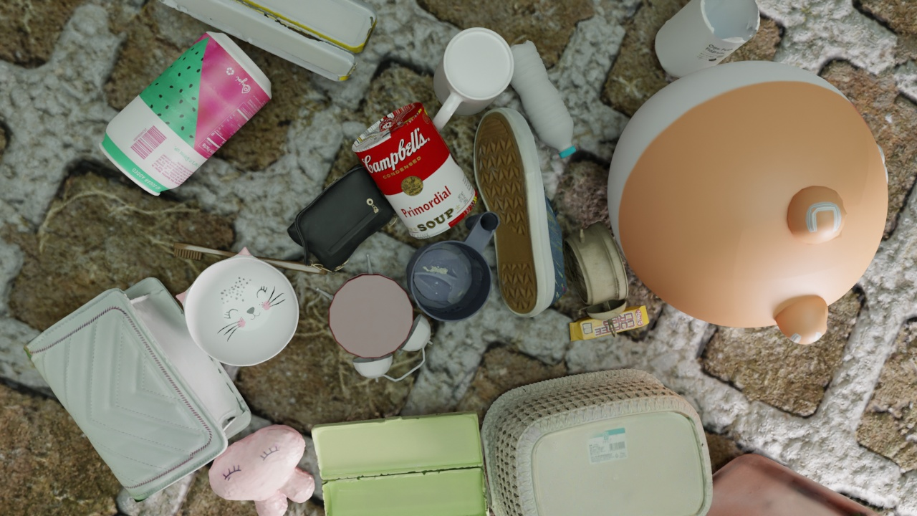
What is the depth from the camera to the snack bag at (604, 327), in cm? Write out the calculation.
Opposite edges: (569, 334), (647, 314)
Real size parallel to the image plane ≈ 9.7 cm
Size in the image = √((647 − 569)² + (334 − 314)²) = 81 px
Focal length ≈ 660 px
Distance from the camera = focal length × real size / size in the image = 660 × 9.7 / 81 = 79.0 cm
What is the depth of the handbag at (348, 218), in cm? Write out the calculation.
Opposite edges: (304, 260), (381, 191)
Real size parallel to the image plane ≈ 11.3 cm
Size in the image = √((381 − 304)² + (260 − 191)²) = 103 px
Distance from the camera = focal length × real size / size in the image = 660 × 11.3 / 103 = 72.4 cm
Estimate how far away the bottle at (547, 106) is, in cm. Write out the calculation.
Opposite edges: (513, 45), (569, 155)
Real size parallel to the image plane ≈ 14.2 cm
Size in the image = √((569 − 513)² + (155 − 45)²) = 123 px
Distance from the camera = focal length × real size / size in the image = 660 × 14.2 / 123 = 76.2 cm
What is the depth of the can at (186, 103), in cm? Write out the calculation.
Opposite edges: (123, 173), (247, 55)
Real size parallel to the image plane ≈ 17.6 cm
Size in the image = √((247 − 123)² + (173 − 55)²) = 171 px
Distance from the camera = focal length × real size / size in the image = 660 × 17.6 / 171 = 67.9 cm
